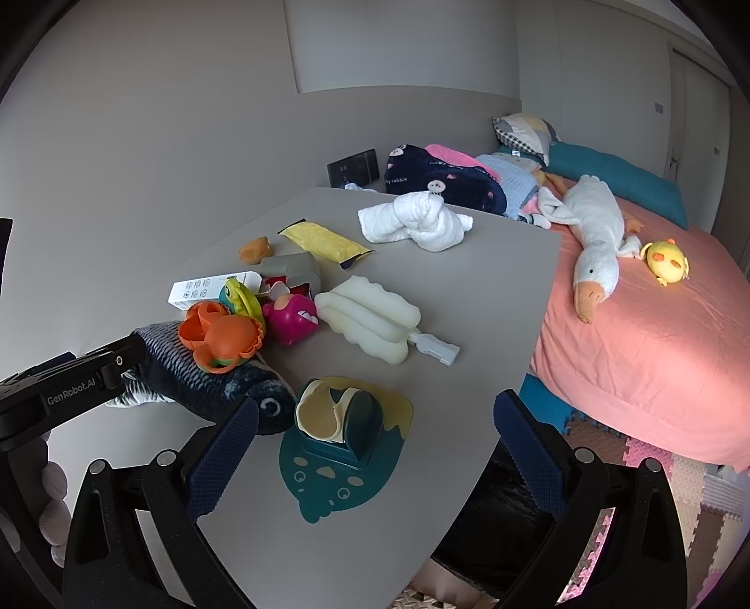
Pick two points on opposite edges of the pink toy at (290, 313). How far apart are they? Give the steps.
True span ≈ 3.9 cm
Endpoints: (282, 295), (302, 339)
Span in the image = √((302 - 282)² + (339 - 295)²) = 48 px
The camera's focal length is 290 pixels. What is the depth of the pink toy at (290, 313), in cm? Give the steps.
Distance from the camera = focal length × true span / span in the image = 290 × 3.9 / 48 = 23.6 cm
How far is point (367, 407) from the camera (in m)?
0.161
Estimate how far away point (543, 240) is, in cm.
32.9
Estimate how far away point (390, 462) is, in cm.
16.3
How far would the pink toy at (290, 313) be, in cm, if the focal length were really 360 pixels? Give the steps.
Distance from the camera = focal length × true span / span in the image = 360 × 3.9 / 48 = 29.2 cm
